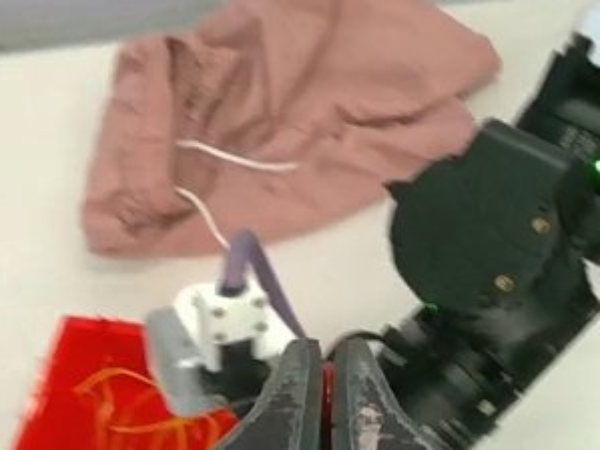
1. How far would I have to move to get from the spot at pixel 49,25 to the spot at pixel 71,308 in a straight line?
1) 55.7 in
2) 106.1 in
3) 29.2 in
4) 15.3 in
4
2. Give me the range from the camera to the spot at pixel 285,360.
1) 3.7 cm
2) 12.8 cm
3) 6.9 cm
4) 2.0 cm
2
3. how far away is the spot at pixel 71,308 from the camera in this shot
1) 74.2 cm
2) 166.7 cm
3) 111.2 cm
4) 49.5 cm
1
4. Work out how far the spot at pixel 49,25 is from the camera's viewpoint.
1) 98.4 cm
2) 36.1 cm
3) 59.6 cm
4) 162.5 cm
1
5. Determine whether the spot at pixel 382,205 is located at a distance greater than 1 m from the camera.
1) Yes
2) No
2
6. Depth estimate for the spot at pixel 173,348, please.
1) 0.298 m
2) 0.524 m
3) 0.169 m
1
